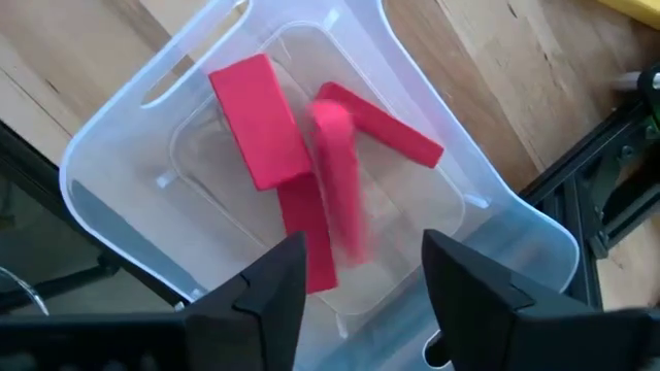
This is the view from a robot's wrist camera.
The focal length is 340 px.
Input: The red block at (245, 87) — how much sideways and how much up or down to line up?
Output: left: 53 mm, up: 45 mm
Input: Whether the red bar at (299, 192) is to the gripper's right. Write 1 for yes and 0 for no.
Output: 0
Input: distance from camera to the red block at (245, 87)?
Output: approximately 155 mm
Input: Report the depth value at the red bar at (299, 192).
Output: approximately 180 mm
